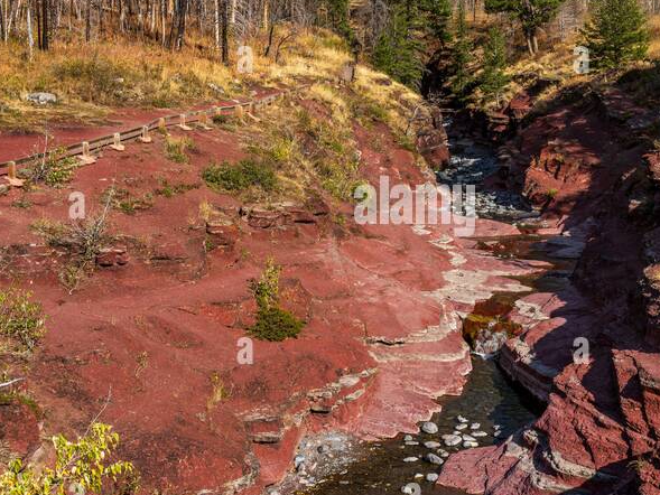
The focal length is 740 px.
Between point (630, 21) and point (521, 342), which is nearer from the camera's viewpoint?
point (521, 342)

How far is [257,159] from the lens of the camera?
30.7 meters

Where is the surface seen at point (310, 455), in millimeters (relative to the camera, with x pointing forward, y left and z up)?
(19132, 430, -5346)

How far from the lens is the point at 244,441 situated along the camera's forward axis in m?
17.6

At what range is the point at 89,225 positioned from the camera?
2219 centimetres

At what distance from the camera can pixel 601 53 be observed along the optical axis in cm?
5442

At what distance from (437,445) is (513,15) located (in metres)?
66.9

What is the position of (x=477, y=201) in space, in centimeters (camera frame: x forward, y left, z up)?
(4795, -982, 305)

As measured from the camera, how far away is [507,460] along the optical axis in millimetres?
17995

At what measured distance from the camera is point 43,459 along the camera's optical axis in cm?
1400

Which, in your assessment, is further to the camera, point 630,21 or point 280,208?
point 630,21

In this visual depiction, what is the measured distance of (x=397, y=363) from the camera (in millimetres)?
23894

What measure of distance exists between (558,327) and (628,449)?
8.81 m

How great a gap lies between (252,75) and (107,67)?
34.7ft

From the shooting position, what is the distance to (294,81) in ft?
163

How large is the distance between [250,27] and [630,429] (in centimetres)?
5648

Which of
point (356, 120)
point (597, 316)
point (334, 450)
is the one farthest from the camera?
point (356, 120)

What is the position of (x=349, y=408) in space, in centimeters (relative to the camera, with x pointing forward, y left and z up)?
(2104, -60, -457)

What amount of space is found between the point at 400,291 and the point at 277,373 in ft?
27.6

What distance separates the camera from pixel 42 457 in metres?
14.0

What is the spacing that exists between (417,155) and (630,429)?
3665 centimetres

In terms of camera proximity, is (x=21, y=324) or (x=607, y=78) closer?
(x=21, y=324)

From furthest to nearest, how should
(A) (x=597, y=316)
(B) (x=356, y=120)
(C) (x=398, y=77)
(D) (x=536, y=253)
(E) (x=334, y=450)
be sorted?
(C) (x=398, y=77) → (B) (x=356, y=120) → (D) (x=536, y=253) → (A) (x=597, y=316) → (E) (x=334, y=450)
